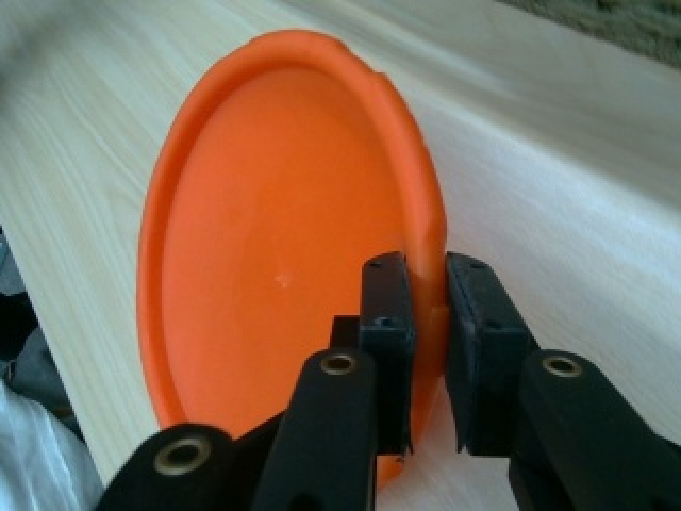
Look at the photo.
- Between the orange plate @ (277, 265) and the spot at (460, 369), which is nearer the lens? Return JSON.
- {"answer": "spot at (460, 369)"}
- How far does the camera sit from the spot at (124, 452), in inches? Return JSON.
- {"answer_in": 7.6}
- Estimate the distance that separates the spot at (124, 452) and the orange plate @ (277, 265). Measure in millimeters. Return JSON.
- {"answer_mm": 104}
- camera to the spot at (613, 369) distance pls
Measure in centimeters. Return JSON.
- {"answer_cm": 12.1}
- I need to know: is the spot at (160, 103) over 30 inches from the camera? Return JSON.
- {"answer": false}
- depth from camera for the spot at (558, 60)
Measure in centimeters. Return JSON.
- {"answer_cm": 15.9}
